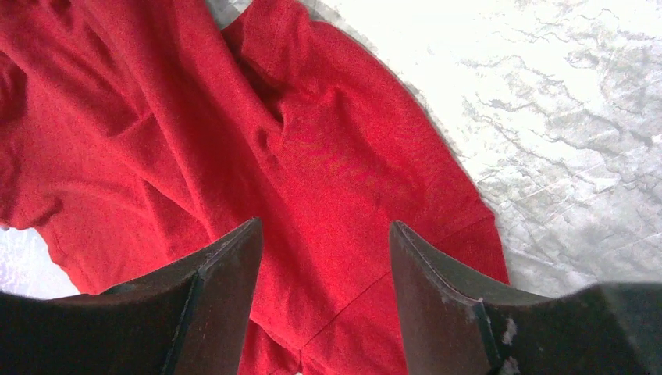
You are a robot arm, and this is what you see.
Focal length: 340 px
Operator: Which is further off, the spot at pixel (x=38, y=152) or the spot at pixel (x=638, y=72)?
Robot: spot at pixel (x=38, y=152)
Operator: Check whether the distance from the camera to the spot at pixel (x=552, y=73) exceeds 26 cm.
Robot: no
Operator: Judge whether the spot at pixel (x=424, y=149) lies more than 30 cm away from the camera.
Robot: no
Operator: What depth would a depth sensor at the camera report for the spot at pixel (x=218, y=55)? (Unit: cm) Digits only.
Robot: 19.9
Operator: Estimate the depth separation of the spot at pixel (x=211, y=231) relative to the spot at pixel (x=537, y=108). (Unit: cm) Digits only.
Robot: 6.5
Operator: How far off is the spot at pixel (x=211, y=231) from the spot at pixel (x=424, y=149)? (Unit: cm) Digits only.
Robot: 13.8
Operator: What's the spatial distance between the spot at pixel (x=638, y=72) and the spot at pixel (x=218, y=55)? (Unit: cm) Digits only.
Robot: 20.1
